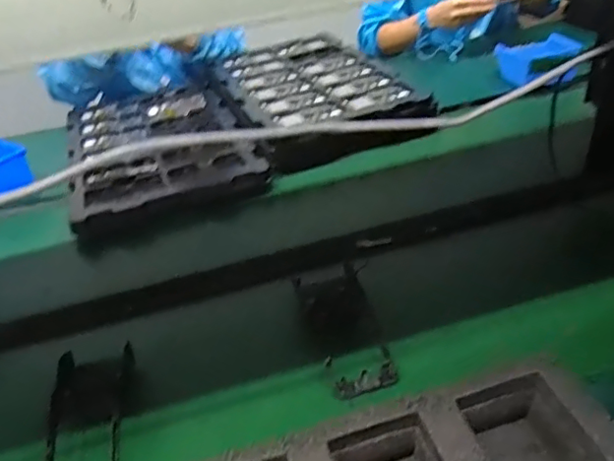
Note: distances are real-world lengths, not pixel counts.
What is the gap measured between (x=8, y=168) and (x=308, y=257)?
0.590 metres

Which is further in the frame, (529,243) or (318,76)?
(318,76)

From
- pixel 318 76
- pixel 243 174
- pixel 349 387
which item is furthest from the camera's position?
pixel 318 76

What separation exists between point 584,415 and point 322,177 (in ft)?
1.963

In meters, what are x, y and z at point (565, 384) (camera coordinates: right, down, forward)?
(0.222, 0.133, 0.490)

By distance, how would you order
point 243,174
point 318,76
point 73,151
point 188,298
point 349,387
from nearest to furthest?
1. point 349,387
2. point 188,298
3. point 243,174
4. point 73,151
5. point 318,76

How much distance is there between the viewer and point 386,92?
108.3 centimetres

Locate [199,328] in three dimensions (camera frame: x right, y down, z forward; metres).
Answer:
(-0.154, 0.140, 0.812)

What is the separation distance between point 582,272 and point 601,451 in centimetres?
53.1

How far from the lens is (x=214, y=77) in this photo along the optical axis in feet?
4.214

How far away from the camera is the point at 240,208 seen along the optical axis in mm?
948

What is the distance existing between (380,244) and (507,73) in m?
0.614

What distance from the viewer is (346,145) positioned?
3.354ft

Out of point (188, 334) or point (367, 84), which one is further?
point (367, 84)

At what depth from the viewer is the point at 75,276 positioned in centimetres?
88.4

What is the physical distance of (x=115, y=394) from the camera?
62.7cm

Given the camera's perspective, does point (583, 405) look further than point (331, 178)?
No

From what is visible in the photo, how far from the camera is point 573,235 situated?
885 millimetres

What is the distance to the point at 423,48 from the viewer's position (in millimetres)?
1399

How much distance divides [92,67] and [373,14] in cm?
69.5

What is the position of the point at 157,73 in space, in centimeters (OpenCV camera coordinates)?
(-38.3, -40.3, 146.3)

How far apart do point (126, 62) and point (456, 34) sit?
2.691ft

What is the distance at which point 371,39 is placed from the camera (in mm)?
1461
